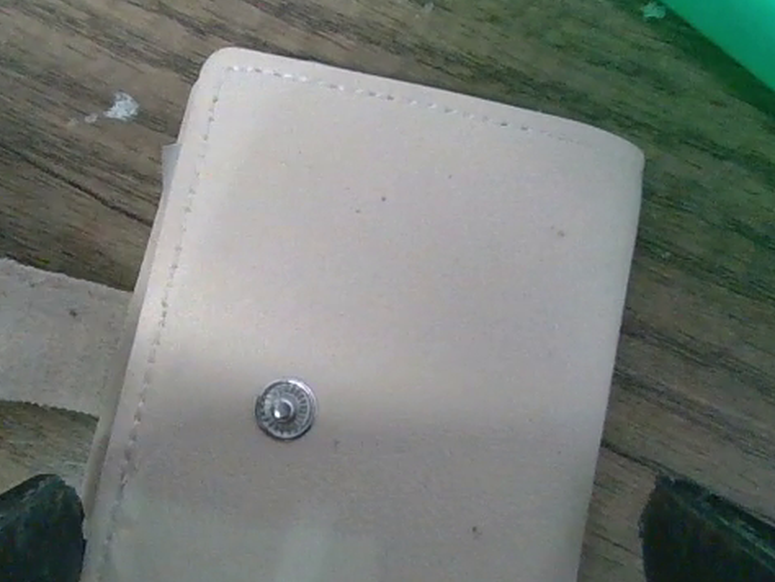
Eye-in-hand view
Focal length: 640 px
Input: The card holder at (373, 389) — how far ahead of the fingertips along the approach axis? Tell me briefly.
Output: Approximately 0.007 meters.
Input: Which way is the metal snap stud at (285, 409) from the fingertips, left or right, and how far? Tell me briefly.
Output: It comes to 0.012 meters to the left.
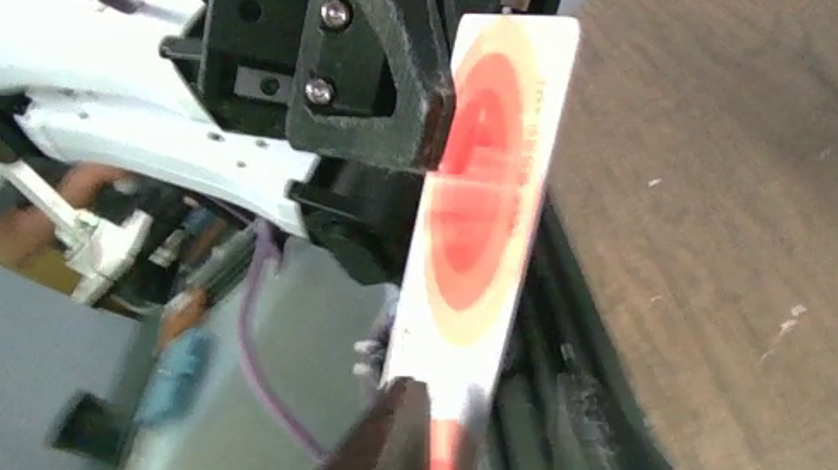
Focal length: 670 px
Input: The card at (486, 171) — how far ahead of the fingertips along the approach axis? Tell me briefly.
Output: Approximately 0.021 meters.
